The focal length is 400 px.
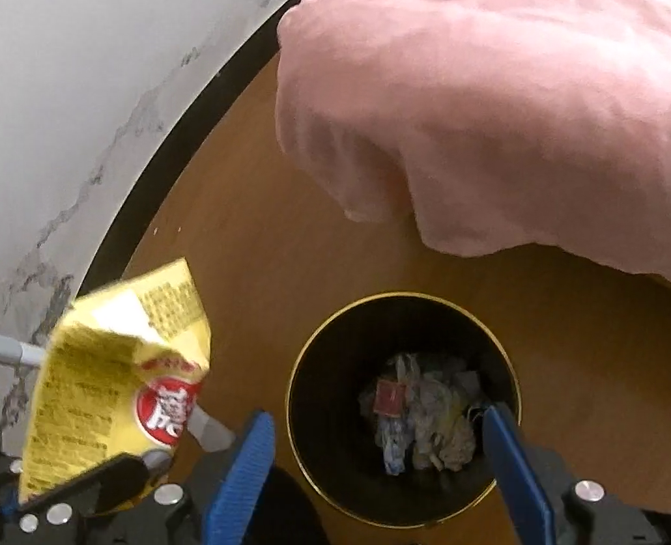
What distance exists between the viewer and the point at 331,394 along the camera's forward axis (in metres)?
0.489

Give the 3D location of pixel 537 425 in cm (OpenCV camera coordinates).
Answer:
(30.0, 22.5, 50.9)

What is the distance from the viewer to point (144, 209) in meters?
0.934

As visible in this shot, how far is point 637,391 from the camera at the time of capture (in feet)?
1.515

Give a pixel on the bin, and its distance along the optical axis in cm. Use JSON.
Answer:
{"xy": [313, 411], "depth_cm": 44.7}

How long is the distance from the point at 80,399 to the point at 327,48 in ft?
1.078

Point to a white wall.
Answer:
[20,85]

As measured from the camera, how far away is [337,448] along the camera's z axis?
0.468 m

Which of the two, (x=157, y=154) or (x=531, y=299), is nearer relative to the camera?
(x=531, y=299)

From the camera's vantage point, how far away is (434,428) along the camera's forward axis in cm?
49.9

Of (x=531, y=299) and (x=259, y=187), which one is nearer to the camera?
(x=531, y=299)

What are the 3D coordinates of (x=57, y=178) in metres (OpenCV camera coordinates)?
(-0.622, -0.225, 0.713)

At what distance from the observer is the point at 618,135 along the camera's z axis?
0.201m

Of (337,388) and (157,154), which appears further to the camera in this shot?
(157,154)

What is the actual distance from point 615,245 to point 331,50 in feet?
0.997

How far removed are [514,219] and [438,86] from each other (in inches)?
5.61

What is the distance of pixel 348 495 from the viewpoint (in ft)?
1.256

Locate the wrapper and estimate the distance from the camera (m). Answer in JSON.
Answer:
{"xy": [118, 385], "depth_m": 0.118}

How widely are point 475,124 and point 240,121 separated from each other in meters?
0.844

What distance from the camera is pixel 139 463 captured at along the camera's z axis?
110 millimetres
